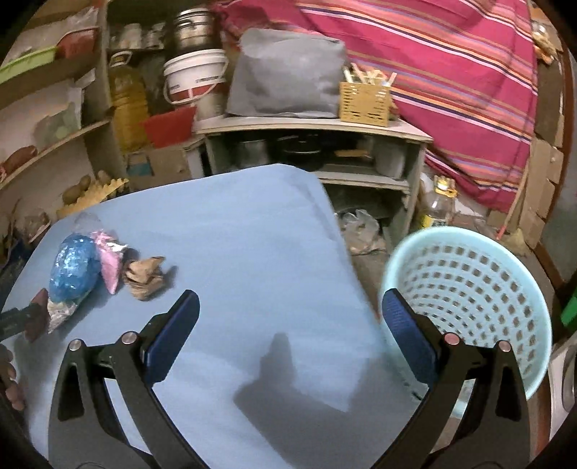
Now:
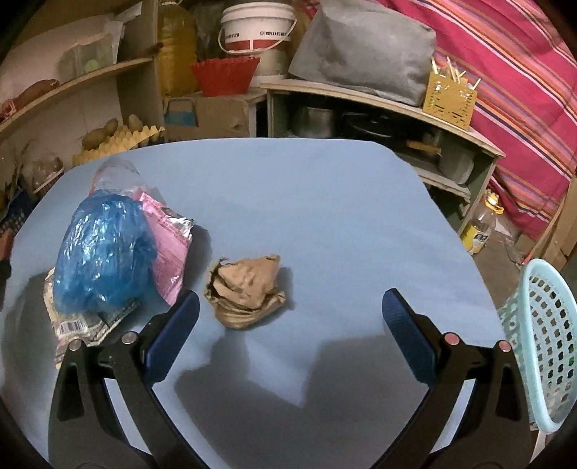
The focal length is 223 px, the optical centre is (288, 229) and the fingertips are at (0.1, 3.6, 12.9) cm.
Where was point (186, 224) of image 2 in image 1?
[121, 247]
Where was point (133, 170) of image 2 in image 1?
[96, 219]
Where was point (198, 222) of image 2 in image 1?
[133, 247]
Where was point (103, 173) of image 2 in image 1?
[78, 222]
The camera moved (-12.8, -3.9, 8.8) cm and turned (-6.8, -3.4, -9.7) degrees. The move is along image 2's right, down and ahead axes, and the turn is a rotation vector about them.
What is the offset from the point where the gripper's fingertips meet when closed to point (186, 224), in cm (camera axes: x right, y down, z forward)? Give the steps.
Match in image 1: (121, 247)
Lens distortion: too large to triangulate
Estimated depth ≈ 15.7 cm
Right of the camera ≈ -7.8 cm
Down from the camera ≈ -0.4 cm
From the fingertips = (right, down, depth) - fingertips = (-7.8, -0.4, 15.7) - (0.1, 3.6, 12.9) = (-7.9, -4.0, 2.8) cm
Between the fingers? no
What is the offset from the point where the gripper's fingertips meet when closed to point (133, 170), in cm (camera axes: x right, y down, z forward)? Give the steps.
Match in image 1: (96, 219)
Lens distortion: too large to triangulate
Estimated depth ≈ 19.9 cm
Right of the camera ≈ -17.4 cm
Down from the camera ≈ -6.6 cm
From the fingertips = (right, down, depth) - fingertips = (-17.4, -6.6, 19.9) - (0.1, 3.6, 12.9) = (-17.5, -10.2, 7.0) cm
Between the fingers? no
